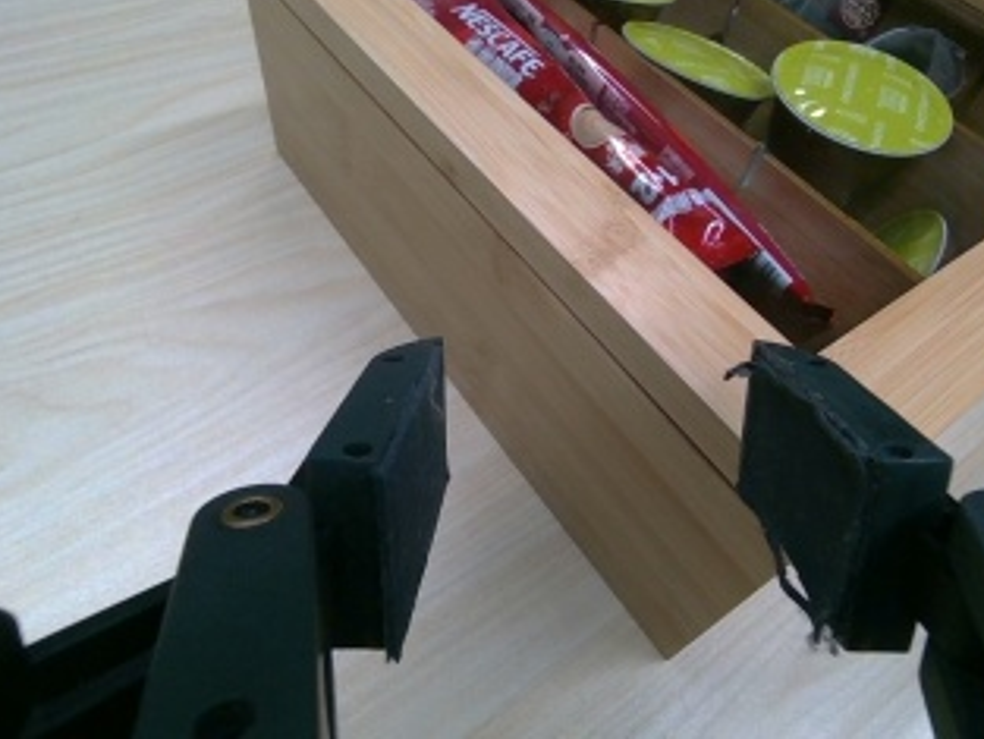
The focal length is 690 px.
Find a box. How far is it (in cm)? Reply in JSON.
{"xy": [523, 265], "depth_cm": 14.7}
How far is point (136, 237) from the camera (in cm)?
23.3
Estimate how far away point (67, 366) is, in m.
0.201
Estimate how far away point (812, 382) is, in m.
0.085
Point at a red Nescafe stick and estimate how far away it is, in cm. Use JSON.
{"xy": [617, 99], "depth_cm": 19.1}
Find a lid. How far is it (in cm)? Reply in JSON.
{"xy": [856, 95], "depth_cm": 19.3}
